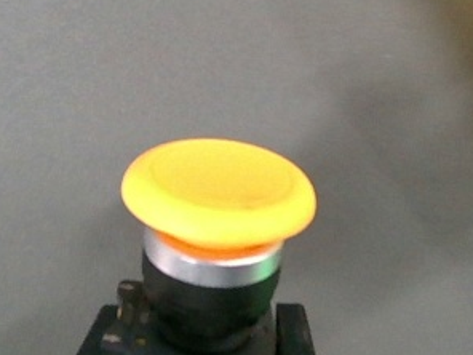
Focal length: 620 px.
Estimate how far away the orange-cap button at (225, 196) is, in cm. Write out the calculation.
Real span ≈ 3.9 cm
Edges: (123, 176), (313, 214)
Apparent span = √((313 - 123)² + (214 - 176)²) = 194 px
Depth = focal length · real span / apparent span = 620 · 3.9 / 194 = 12.5 cm
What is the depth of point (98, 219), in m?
0.216
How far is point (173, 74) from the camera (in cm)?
20.3
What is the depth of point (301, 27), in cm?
20.0
